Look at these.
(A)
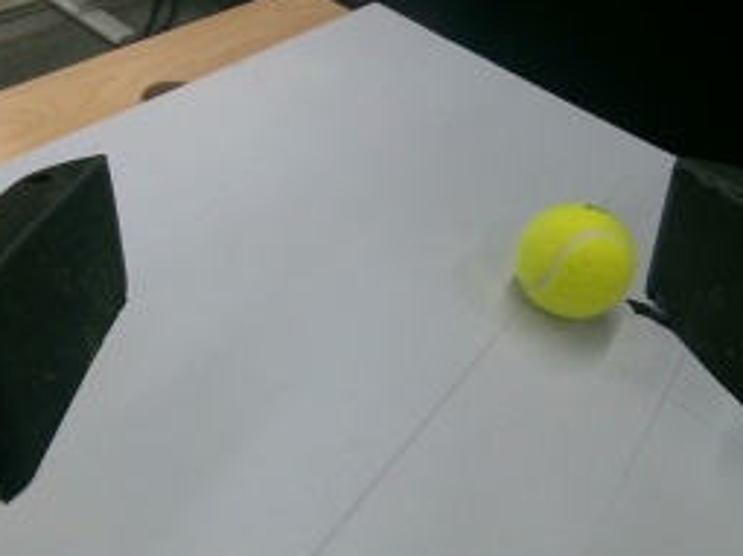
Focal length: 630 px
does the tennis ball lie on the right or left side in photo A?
right

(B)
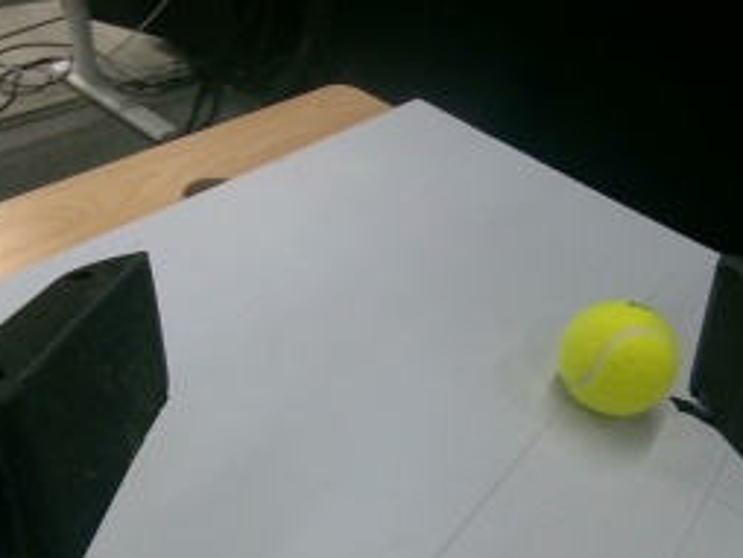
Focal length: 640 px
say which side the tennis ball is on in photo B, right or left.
right

